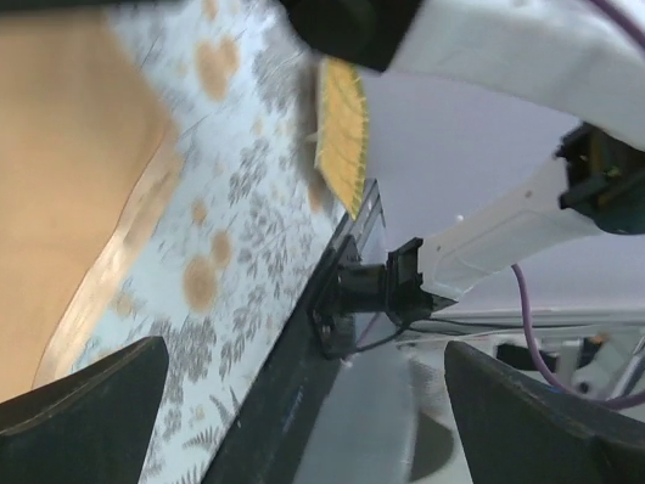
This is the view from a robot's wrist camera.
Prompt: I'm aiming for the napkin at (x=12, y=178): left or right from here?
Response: Left.

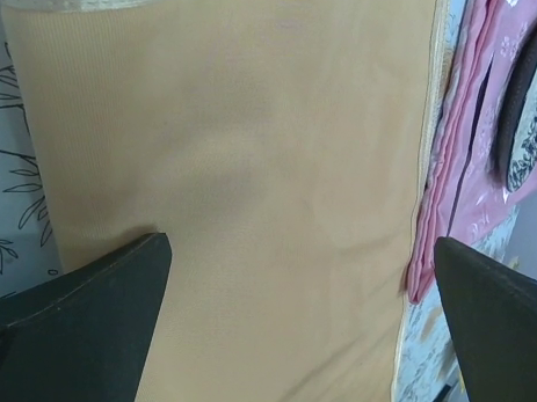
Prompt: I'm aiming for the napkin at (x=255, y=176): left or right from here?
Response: Left.

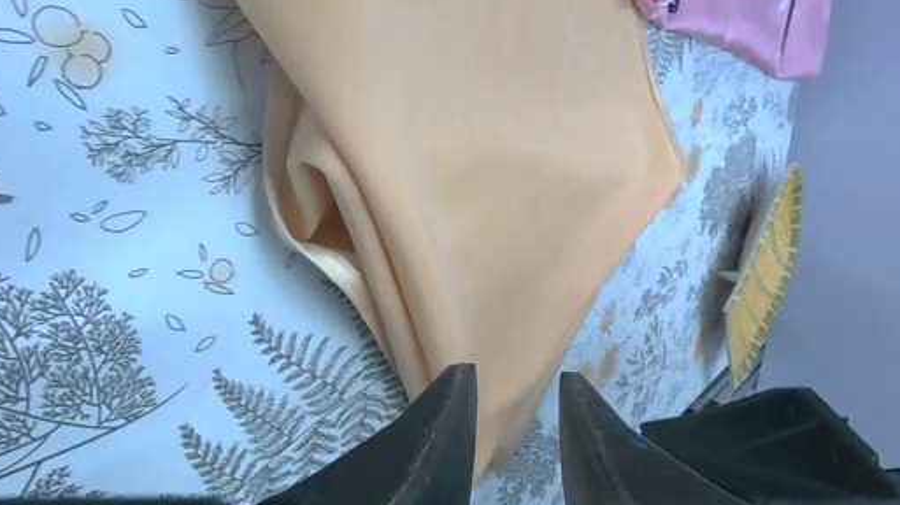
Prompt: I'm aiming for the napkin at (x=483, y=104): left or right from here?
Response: Left.

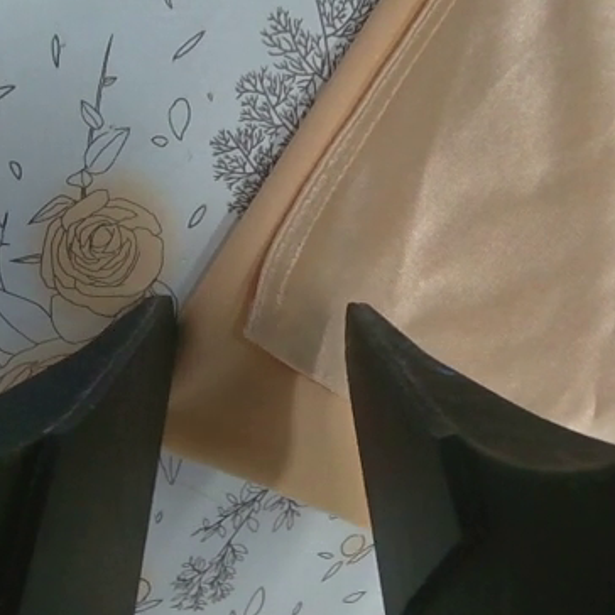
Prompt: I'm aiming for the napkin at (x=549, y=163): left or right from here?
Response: Right.

